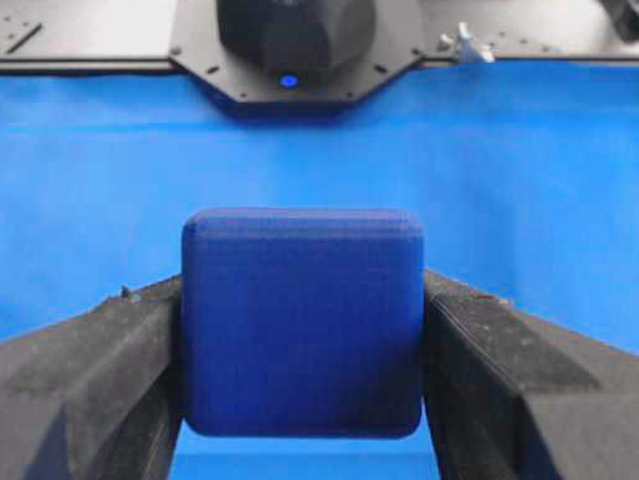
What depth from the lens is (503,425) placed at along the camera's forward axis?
0.105 meters

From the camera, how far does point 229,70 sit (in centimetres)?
58.9

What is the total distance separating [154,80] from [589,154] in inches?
12.72

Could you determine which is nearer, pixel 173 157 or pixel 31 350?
pixel 31 350

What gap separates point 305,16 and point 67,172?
0.650 ft

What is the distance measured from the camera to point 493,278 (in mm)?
499

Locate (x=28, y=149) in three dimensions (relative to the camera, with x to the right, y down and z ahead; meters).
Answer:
(-0.208, -0.065, 0.564)

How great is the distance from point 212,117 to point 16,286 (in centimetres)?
18.8

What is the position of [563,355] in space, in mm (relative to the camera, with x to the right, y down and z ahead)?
(32, 15, 107)

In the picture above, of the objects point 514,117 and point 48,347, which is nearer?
point 48,347

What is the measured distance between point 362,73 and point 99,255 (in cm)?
23.3

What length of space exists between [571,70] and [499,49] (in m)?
0.071

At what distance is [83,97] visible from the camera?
0.595 metres

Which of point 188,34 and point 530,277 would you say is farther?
point 188,34

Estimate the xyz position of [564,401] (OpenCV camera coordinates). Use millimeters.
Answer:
(28, 19, 92)

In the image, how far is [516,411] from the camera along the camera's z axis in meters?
0.100

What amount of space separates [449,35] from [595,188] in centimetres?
19.1

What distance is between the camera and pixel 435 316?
139mm

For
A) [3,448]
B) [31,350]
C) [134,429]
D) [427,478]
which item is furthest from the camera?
[427,478]

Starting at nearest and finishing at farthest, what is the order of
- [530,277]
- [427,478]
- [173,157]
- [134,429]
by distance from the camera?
1. [134,429]
2. [427,478]
3. [530,277]
4. [173,157]

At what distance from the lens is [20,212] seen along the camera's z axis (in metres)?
0.527

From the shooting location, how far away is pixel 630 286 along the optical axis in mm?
498

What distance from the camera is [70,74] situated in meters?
0.606
